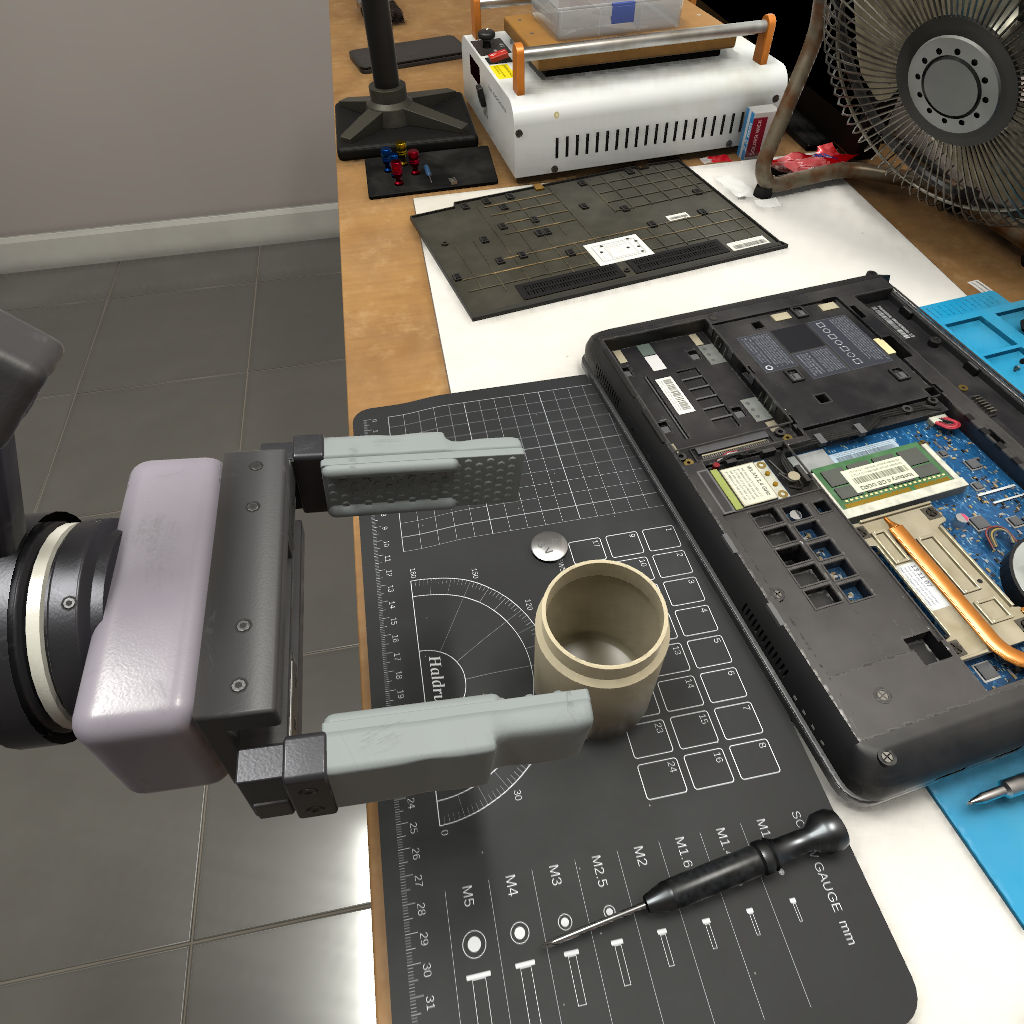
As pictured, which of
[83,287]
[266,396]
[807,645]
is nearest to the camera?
[807,645]

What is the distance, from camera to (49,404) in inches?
62.49

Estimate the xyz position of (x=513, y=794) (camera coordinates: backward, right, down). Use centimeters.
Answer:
(-28.5, 0.1, 12.0)

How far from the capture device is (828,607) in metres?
0.309

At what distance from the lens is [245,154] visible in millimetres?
1841

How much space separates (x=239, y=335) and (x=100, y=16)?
0.759 m

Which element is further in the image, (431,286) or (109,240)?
(109,240)

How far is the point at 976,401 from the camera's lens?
1.318 ft

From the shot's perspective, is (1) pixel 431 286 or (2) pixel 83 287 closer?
(1) pixel 431 286

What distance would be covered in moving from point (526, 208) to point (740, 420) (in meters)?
0.323

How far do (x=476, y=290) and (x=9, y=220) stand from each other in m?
2.009

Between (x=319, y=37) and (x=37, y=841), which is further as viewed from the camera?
(x=319, y=37)

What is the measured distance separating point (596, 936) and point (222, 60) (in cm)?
205.3

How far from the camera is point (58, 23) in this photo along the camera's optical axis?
1559 mm

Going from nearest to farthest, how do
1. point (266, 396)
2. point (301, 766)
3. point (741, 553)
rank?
1. point (301, 766)
2. point (741, 553)
3. point (266, 396)

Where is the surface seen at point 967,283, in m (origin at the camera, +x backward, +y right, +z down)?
(-0.527, 0.357, -0.179)

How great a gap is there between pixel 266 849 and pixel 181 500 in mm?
938

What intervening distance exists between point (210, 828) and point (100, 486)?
798 mm

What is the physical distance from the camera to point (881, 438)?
388 mm

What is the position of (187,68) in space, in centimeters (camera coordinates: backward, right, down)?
(-166.9, -80.6, -110.1)

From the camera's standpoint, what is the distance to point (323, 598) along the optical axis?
48.63 inches

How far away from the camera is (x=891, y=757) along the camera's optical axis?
26.4cm

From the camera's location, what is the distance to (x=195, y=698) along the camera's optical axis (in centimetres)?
17.1
